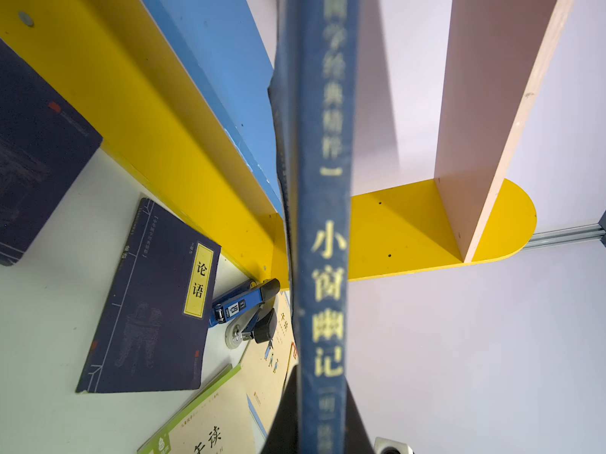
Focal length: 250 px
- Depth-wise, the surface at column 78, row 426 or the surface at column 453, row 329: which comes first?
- the surface at column 78, row 426
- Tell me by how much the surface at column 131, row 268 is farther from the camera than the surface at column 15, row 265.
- 8cm
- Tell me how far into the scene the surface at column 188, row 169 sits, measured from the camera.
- 39cm
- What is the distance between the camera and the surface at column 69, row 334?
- 22cm
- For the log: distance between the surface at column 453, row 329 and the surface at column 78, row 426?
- 84cm
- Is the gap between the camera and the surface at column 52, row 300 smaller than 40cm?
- yes
